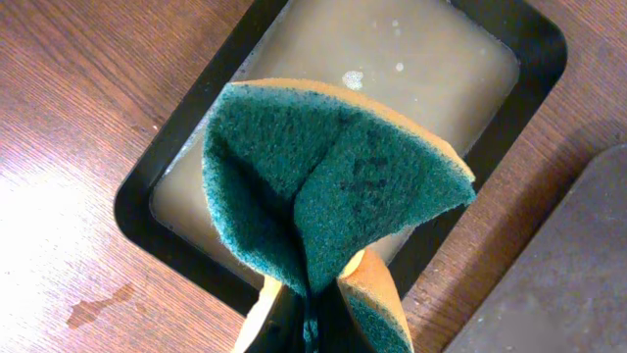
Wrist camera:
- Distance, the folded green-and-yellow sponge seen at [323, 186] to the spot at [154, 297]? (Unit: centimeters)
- Approx. 22 centimeters
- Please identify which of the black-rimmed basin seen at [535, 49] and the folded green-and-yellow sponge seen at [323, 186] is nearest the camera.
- The folded green-and-yellow sponge
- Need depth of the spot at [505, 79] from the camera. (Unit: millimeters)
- Approx. 242 millimeters
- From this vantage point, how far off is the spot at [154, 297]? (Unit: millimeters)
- Approx. 237 millimeters
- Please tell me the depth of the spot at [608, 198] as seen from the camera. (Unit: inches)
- Approx. 10 inches
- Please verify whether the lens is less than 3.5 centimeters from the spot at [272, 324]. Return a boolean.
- False
